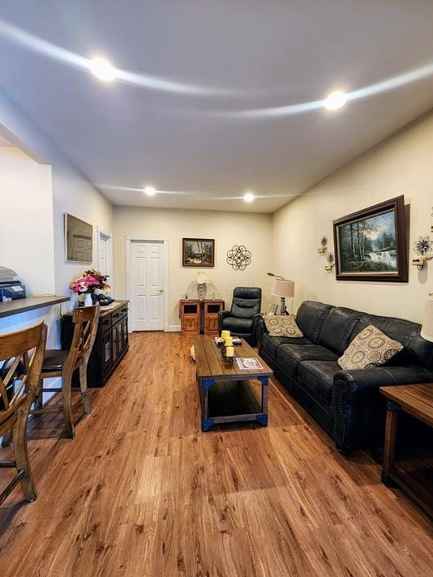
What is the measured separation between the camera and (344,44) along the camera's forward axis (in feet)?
4.64

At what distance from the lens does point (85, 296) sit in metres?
3.10

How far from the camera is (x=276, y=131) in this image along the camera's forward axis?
234 centimetres

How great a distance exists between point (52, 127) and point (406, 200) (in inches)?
138

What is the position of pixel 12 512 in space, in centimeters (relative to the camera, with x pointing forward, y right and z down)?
(140, -115, 127)

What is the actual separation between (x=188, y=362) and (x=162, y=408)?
1.23 m

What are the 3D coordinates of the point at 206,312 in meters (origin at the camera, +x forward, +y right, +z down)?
(5.29, -0.21, 0.52)

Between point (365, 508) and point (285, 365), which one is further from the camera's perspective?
point (285, 365)

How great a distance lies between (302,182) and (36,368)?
3.89m

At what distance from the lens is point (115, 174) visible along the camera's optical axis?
3504 mm

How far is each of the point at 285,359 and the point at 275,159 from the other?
239 cm

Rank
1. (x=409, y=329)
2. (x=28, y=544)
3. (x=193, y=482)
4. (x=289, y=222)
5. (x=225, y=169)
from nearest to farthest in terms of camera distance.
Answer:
1. (x=28, y=544)
2. (x=193, y=482)
3. (x=409, y=329)
4. (x=225, y=169)
5. (x=289, y=222)

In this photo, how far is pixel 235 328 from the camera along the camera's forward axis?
14.7 ft

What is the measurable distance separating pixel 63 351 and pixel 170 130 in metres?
2.37

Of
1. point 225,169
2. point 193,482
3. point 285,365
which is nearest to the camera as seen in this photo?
point 193,482

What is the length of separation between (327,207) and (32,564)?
13.8 feet

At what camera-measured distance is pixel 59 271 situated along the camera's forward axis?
2807mm

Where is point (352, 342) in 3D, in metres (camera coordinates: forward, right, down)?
(2.33, 1.33, 0.53)

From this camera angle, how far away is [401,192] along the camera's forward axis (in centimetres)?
233

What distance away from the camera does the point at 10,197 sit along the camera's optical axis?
2.59m

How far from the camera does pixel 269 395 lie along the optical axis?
2736 mm
